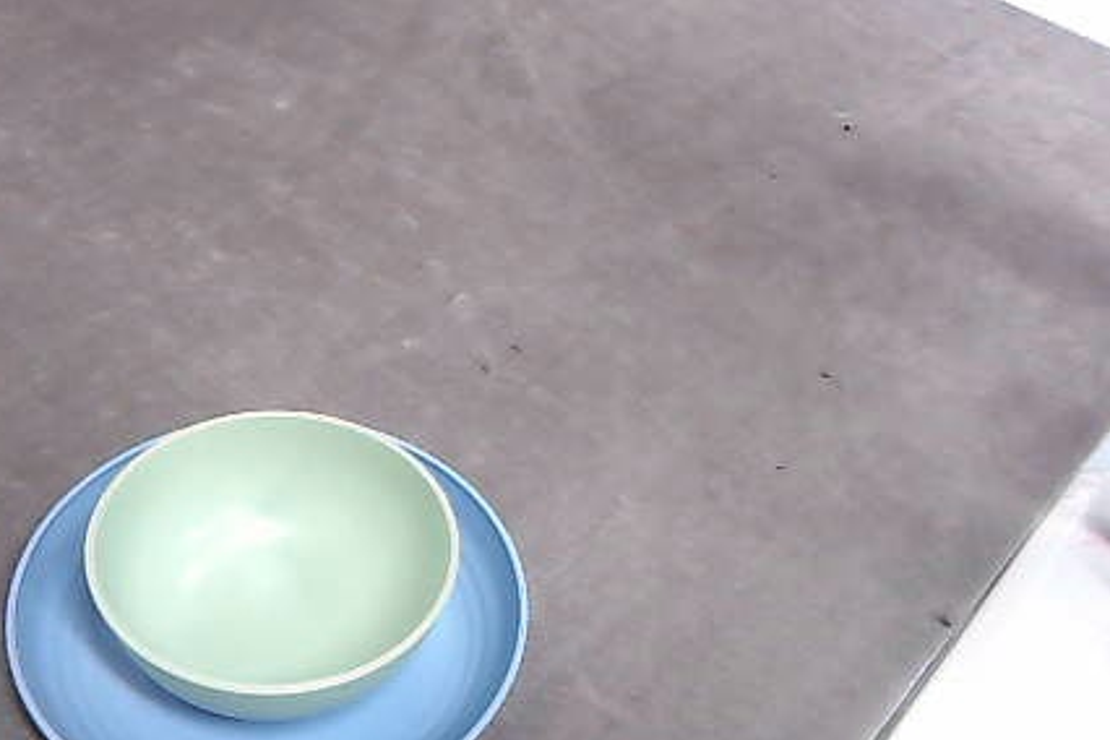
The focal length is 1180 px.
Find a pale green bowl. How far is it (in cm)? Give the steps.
Pixel: (269, 556)
Endpoints: (152, 676), (386, 442)
Size in pixels = √((386 − 152)² + (676 − 442)²) = 331 px
True size ≈ 13.6 cm
Depth = focal length × true size / size in pixels = 1180 × 13.6 / 331 = 48.5 cm
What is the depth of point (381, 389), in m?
0.587
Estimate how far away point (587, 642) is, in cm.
50.1
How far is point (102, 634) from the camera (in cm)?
46.8
